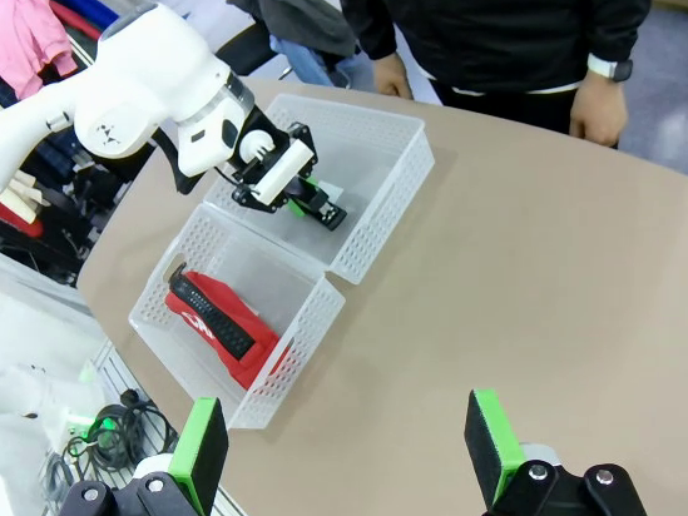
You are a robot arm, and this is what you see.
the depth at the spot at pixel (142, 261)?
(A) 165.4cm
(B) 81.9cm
(B) 81.9cm
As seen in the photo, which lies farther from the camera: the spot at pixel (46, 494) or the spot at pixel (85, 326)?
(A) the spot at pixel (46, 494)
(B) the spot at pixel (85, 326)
(B) the spot at pixel (85, 326)
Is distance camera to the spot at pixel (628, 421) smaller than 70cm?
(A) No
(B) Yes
(B) Yes
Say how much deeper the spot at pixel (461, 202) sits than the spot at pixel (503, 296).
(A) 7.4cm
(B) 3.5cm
(A) 7.4cm
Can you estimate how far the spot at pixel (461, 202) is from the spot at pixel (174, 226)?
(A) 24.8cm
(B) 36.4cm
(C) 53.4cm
(C) 53.4cm
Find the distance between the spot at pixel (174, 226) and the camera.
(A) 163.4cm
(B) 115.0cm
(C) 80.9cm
(C) 80.9cm
